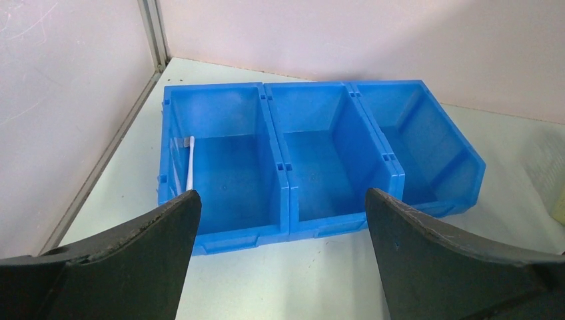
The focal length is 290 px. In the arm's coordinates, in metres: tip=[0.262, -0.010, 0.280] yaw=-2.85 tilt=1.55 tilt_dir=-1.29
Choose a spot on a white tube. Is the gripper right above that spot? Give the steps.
White tube: at (191, 145)
Spot straight below the gripper: (257, 311)
Gap right in the image ~ -0.132 m
Gap up in the image ~ 0.263 m
Image right, in the arm's axes = (cos(yaw), sin(yaw)) = (cos(-2.85), sin(-2.85)) = (-0.958, -0.287)
Image up, in the arm's axes = (-sin(yaw), cos(yaw)) = (0.287, -0.958)
Move = gap right * image right + gap up * image up = -0.132 * (-0.958, -0.287) + 0.263 * (0.287, -0.958) = (0.202, -0.214) m
New position = tip + move = (0.262, -0.010) + (0.202, -0.214) = (0.464, -0.224) m
Distance to move = sqrt(0.202**2 + (-0.214)**2) = 0.294 m
Lined up (within 0.02 m)? 0.294 >= 0.02, so no
